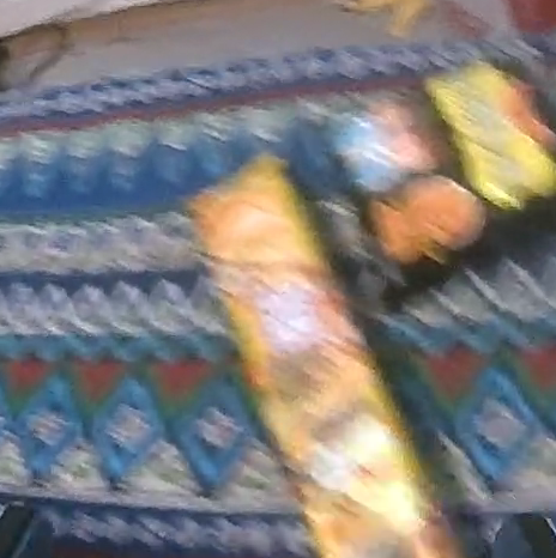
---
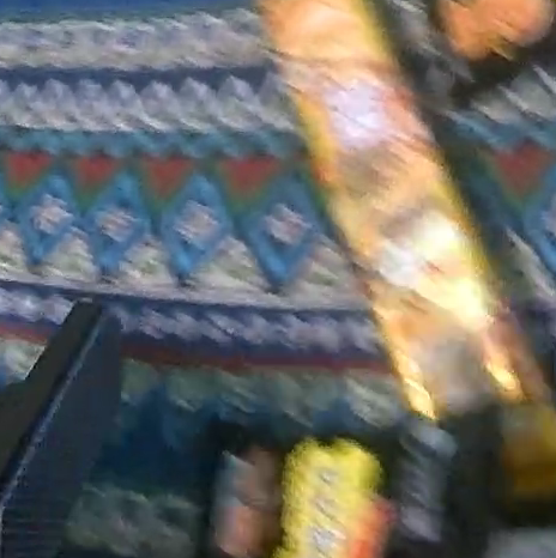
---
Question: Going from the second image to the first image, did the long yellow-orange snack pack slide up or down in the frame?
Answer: down

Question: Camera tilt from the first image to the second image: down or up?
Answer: down

